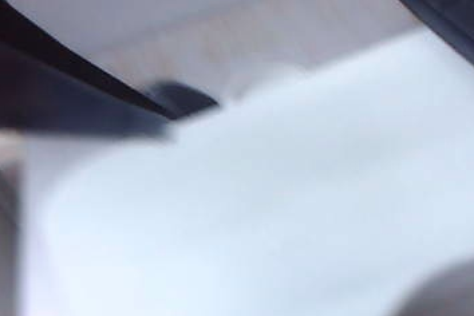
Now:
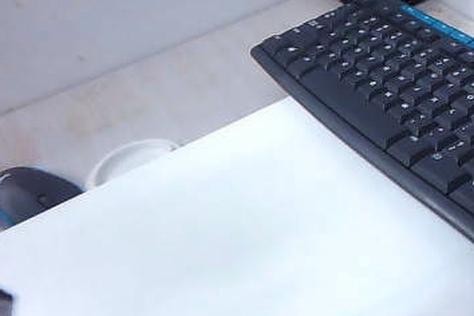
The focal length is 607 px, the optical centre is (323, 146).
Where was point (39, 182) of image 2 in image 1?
[179, 93]
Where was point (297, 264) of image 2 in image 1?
[436, 180]
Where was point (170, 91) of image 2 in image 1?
[300, 22]
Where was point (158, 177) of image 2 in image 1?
[298, 94]
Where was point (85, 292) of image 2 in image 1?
[235, 188]
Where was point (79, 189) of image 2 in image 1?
[219, 104]
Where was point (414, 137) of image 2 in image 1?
out of view
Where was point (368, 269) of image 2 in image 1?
out of view
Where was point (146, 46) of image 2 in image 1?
out of view
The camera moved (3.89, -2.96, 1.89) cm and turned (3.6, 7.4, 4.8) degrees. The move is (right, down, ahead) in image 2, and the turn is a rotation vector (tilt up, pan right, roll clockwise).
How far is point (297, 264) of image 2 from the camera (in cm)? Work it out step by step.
Match in image 1: (436, 180)
Lens distortion: small
Corrected for the turn = (436, 180) rotated by (-3.6, -7.4, -4.8) degrees = (361, 211)
Disparity in x = 361 - 297 = 64 px
Pixels from centre = 361 - 323 = 38 px
Depth = (focal length * move right - pixels from centre * move ahead) / disparity = (607 * 3.89 - 38 * 1.89) / 64 = (2361.23 - 71.82) / 64 = 2289.41 / 64 = 35.8 cm
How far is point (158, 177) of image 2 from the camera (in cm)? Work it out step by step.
Match in image 1: (298, 94)
Lens distortion: small
Corrected for the turn = (298, 94) rotated by (-3.6, -7.4, -4.8) degrees = (216, 137)
Disparity in x = 216 - 158 = 58 px
Pixels from centre = 216 - 323 = -107 px
Depth = (focal length * move right - pixels from centre * move ahead) / disparity = (607 * 3.89 - (-107) * 1.89) / 58 = (2361.23 - (-202.23)) / 58 = 2563.46 / 58 = 44.2 cm
